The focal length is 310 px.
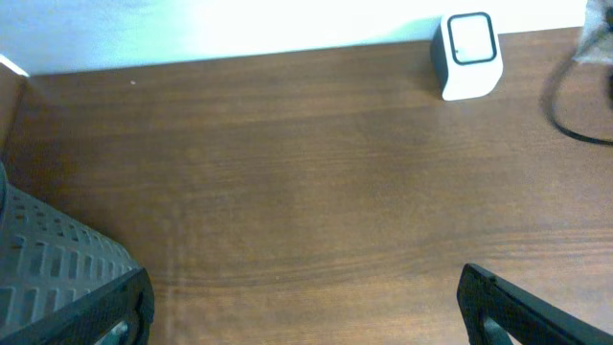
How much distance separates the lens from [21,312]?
0.230 meters

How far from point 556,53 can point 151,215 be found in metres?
0.780

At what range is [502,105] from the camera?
21.40 inches

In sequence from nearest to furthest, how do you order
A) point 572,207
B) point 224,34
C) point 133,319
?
point 133,319
point 572,207
point 224,34

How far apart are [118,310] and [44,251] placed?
26.2 centimetres

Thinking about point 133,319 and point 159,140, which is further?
point 159,140

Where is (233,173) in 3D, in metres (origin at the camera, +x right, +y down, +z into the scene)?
(-0.123, 0.001, 0.512)

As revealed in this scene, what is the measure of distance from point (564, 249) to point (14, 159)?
35.47 inches

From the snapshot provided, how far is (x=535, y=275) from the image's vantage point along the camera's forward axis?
43.6 cm

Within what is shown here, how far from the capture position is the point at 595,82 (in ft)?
1.820

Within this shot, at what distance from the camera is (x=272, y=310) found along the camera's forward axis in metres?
0.432

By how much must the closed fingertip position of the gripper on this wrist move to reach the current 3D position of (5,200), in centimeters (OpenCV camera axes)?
(-20.7, -1.5, 11.6)

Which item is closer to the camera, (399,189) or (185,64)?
(399,189)

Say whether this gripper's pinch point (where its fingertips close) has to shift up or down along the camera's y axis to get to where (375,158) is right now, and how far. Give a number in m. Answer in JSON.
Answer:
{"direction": "up", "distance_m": 0.058}

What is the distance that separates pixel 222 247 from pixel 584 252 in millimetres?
529

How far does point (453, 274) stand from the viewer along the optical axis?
44.1cm

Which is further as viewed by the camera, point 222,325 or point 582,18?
point 582,18

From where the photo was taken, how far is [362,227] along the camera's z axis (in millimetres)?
472

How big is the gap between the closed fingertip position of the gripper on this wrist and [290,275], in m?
0.372

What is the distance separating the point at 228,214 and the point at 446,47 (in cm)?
44.2

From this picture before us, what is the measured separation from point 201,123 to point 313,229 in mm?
275

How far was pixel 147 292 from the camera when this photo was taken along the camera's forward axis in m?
0.094

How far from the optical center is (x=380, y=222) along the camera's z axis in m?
0.473

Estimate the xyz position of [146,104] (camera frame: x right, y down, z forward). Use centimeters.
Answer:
(-29.8, -12.6, 57.0)

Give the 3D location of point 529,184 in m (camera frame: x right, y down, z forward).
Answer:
(0.350, 0.018, 0.487)

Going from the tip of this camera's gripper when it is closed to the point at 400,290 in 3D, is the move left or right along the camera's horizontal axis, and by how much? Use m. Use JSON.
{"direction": "right", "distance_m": 0.132}

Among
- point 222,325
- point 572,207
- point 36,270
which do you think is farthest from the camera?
point 572,207
